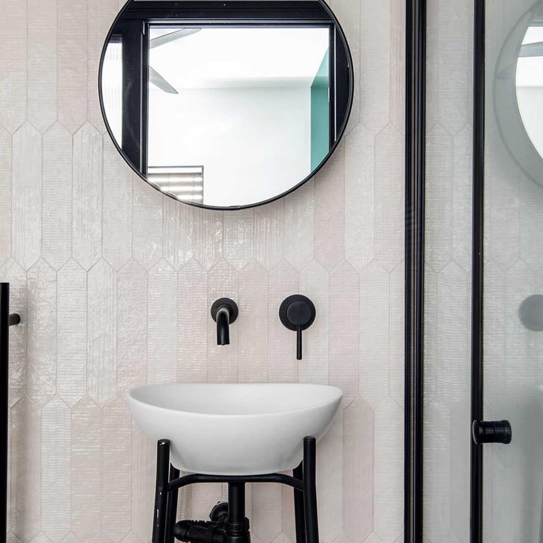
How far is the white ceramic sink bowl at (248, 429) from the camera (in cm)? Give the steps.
Opposite edges: (128, 404), (340, 404)
Physical span ≈ 36.7 cm
Apparent span = 340 − 128 = 212 px
Focal length ≈ 800 px
Depth = focal length × physical span / apparent span = 800 × 36.7 / 212 = 138.5 cm
